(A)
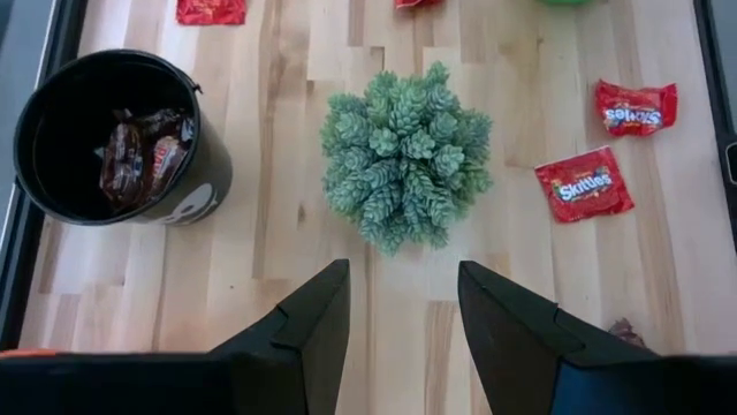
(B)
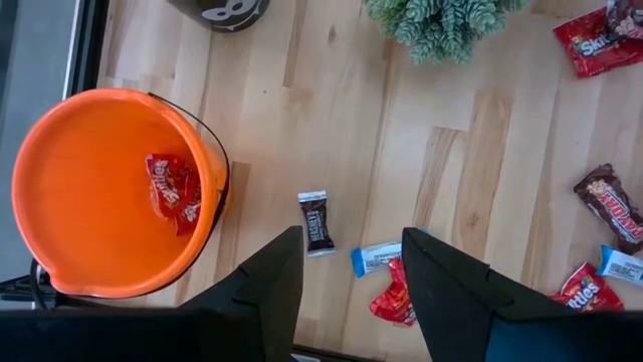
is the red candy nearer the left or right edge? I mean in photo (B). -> Right.
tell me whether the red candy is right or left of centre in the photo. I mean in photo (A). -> Right.
